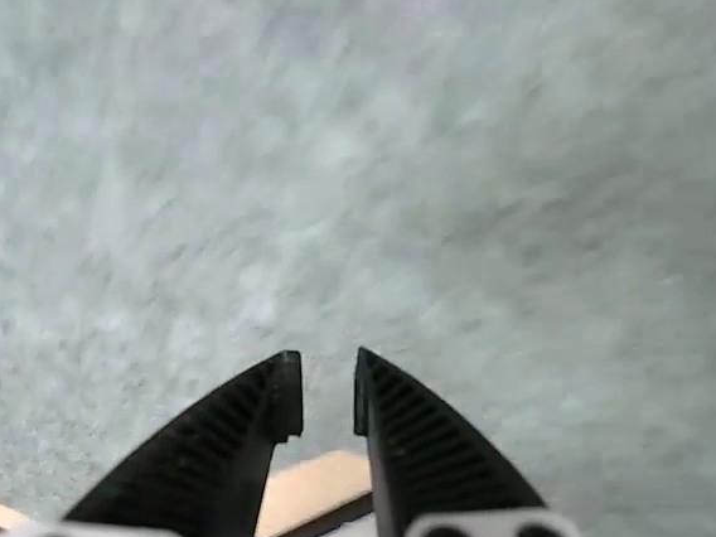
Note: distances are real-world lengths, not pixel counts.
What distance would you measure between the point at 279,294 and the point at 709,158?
0.138 metres

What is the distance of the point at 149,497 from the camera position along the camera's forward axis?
82 millimetres

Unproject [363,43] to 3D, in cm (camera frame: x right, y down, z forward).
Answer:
(0.2, -6.4, 16.1)

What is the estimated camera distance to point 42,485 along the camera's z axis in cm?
22.0

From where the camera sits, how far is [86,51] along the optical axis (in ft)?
0.523

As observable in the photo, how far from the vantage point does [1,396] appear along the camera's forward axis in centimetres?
20.2

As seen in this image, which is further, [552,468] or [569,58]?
[552,468]

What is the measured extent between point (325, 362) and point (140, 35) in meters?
0.118

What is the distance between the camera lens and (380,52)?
0.532 ft

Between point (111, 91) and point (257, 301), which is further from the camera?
point (257, 301)

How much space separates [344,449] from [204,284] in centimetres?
8.2

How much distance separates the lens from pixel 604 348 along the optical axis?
0.201m

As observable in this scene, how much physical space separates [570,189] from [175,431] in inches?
5.39

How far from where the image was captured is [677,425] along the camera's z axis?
0.704 ft

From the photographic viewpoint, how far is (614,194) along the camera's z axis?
0.592 feet

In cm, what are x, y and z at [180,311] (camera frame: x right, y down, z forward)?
(-6.0, 1.5, 19.1)

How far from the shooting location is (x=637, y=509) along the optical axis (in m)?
0.229

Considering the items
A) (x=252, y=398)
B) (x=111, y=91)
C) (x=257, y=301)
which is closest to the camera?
(x=252, y=398)

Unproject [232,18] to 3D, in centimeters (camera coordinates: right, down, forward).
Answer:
(-3.5, -7.0, 15.8)

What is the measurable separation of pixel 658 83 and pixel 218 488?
16.0 centimetres

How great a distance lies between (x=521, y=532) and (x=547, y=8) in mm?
138

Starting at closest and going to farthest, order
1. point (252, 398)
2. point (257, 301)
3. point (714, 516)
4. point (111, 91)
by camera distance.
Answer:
point (252, 398) < point (111, 91) < point (257, 301) < point (714, 516)

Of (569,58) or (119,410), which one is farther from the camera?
(119,410)
